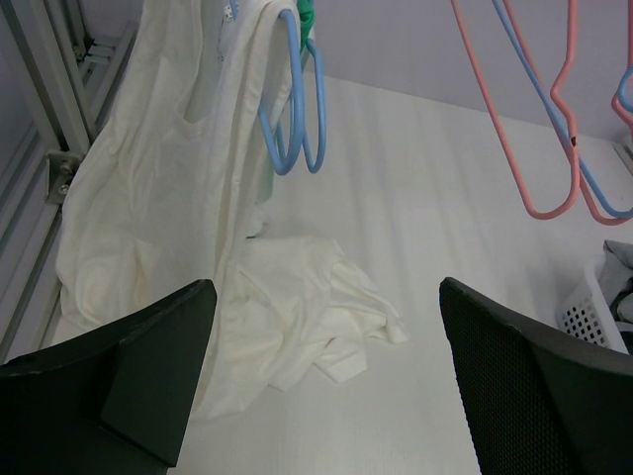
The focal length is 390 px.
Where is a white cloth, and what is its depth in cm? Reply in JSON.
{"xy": [159, 205], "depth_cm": 33.8}
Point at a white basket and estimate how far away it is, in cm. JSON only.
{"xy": [584, 317], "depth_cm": 48.9}
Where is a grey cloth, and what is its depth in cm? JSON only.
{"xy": [616, 276], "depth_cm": 48.0}
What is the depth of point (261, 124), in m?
0.173
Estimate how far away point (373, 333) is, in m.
0.465
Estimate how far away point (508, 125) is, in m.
0.804
